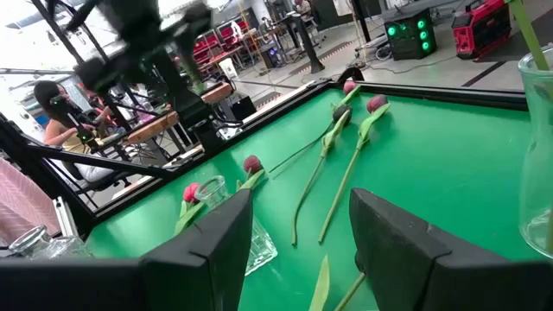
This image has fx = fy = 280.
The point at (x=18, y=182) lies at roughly 298.2 cm from the camera.
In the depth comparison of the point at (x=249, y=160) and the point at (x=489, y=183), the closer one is the point at (x=489, y=183).
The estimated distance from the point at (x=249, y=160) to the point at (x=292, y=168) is 9.5 cm.
